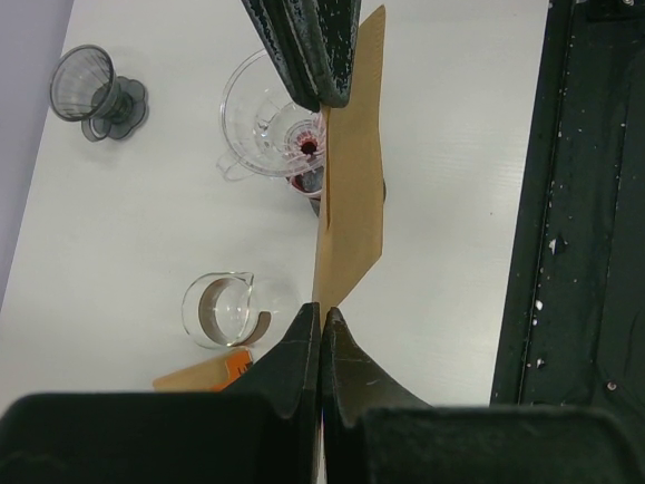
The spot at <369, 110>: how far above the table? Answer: 14.3 inches
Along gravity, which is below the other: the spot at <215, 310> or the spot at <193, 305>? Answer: the spot at <215, 310>
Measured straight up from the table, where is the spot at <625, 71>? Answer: 0.0 inches
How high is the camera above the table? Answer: 19.6 inches
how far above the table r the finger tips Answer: 13.9 inches
